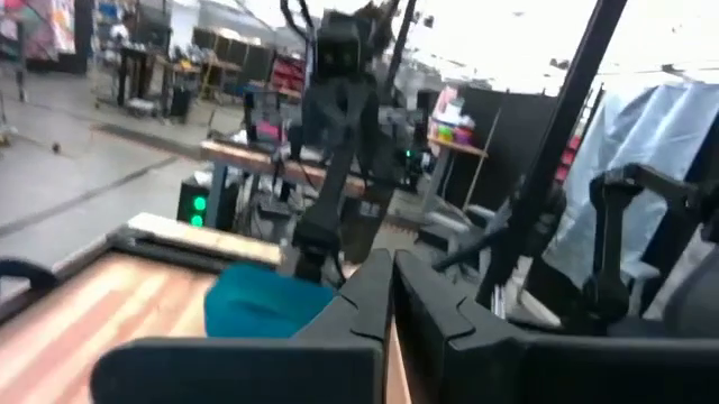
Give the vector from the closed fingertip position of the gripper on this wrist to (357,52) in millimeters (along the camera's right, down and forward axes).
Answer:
(-14, -168, 245)

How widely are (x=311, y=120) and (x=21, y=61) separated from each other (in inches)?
247.06

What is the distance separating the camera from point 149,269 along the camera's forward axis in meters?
0.646

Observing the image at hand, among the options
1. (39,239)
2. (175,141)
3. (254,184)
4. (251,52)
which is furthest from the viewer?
(251,52)

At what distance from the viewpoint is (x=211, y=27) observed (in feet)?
16.246

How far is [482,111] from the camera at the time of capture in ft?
13.817

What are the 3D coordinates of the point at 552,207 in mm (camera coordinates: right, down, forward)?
(969, 10, 1844)

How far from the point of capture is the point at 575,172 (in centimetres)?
268.0

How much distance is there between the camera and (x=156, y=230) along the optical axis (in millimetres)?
755

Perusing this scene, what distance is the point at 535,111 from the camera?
3.530m

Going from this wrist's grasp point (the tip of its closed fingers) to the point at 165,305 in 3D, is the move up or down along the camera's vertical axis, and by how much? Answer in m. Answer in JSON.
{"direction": "down", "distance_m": 0.141}

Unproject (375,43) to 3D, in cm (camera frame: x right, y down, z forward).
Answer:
(1.4, -16.6, 37.2)

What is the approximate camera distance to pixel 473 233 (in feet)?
6.693

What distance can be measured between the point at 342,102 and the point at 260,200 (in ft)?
8.051

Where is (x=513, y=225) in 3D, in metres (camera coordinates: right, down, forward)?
(0.283, 0.037, 0.676)

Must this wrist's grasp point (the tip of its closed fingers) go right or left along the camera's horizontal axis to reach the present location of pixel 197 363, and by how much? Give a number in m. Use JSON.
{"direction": "left", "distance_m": 0.026}

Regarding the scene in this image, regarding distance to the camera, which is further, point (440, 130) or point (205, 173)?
point (440, 130)

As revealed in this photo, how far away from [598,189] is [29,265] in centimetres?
105.8

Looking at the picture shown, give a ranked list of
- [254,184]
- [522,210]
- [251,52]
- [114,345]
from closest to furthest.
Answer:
[114,345], [522,210], [254,184], [251,52]

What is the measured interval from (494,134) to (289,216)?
2.529m

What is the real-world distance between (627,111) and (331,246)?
8.359ft

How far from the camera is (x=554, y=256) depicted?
2.681m

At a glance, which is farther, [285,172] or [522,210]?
[285,172]

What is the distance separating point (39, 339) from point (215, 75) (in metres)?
5.328

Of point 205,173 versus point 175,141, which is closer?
point 205,173

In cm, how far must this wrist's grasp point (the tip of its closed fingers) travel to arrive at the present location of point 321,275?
62.2

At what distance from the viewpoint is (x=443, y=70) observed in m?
4.787
